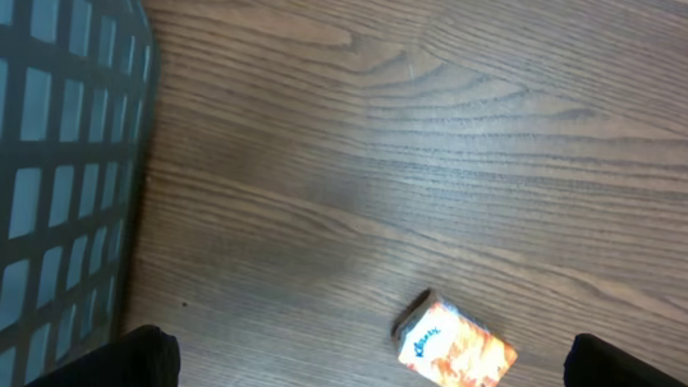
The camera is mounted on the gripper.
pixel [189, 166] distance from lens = 30.3 cm.
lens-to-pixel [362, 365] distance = 31.6 cm.
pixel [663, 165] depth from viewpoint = 30.1 cm.
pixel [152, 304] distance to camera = 31.2 cm.
